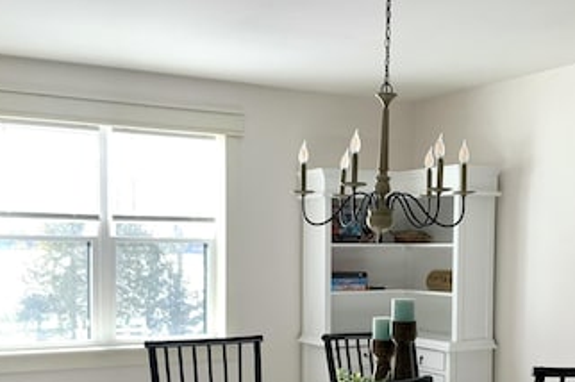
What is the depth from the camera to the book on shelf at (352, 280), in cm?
568.8
